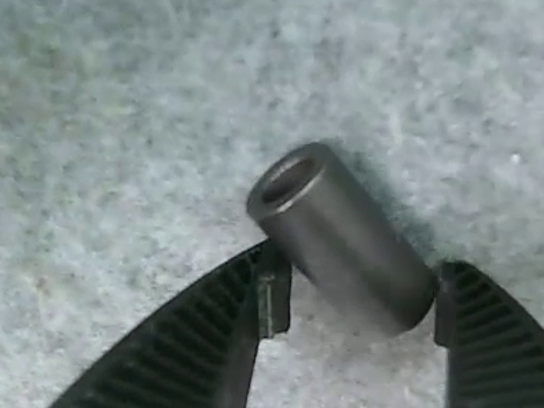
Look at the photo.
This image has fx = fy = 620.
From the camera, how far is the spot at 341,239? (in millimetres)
Approximately 115 millimetres.

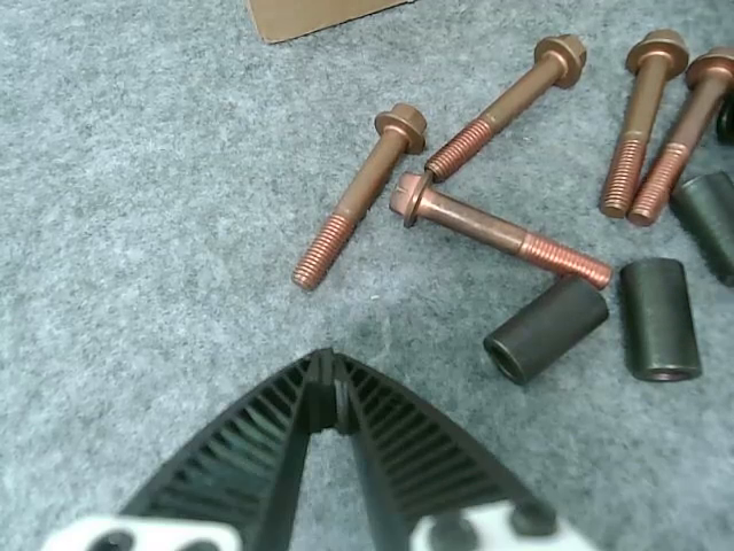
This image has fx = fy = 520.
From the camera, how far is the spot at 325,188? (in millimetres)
Approximately 192 millimetres.

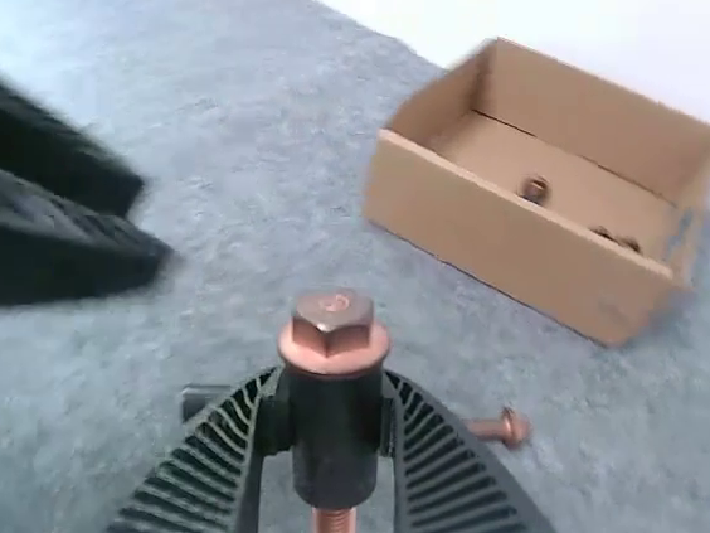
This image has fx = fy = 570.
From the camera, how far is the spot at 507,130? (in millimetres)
Approximately 481 millimetres.

